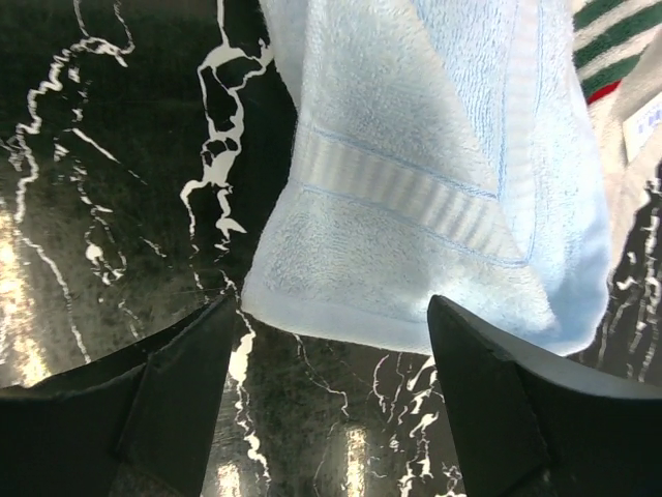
> need to line the fingers up with the light blue towel seen at [414, 197], which way, left or right? Answer in JSON.
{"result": "right"}
> How far do I need to slide sideways to line up with the striped towel seen at [611, 41]? Use cm. Roughly is fine. Answer in JSON. Use signs: + is right.
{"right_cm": 13}
